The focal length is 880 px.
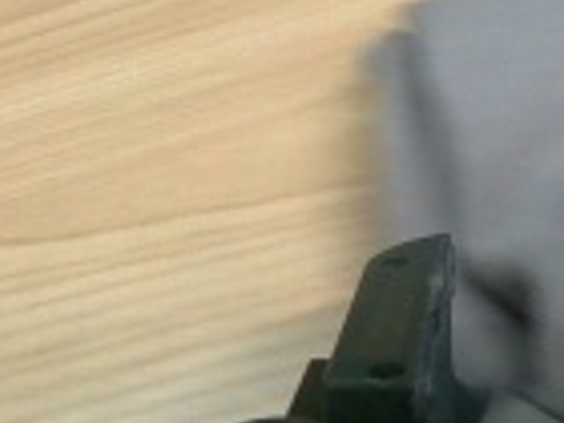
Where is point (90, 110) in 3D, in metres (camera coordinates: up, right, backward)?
(0.016, -0.030, -0.158)

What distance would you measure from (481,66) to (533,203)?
37 millimetres

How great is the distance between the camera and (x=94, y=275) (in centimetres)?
13.9

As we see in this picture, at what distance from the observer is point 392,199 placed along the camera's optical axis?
0.442 ft

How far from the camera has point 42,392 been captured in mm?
129

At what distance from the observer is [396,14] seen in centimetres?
15.9

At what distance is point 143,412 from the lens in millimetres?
124

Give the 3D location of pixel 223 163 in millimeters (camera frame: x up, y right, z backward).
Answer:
(8, -8, -147)

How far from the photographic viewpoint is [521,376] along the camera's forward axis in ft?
0.321

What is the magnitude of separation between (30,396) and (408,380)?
0.074 m

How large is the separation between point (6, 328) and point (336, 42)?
0.070 metres

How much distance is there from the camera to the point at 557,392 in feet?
0.313

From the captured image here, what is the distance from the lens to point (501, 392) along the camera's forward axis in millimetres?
97

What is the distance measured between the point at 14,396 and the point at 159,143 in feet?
0.151

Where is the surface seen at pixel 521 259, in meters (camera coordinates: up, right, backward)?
(-0.006, 0.030, -0.107)

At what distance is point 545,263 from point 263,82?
66 millimetres

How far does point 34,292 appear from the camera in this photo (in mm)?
139

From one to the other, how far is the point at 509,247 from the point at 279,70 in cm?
6.1
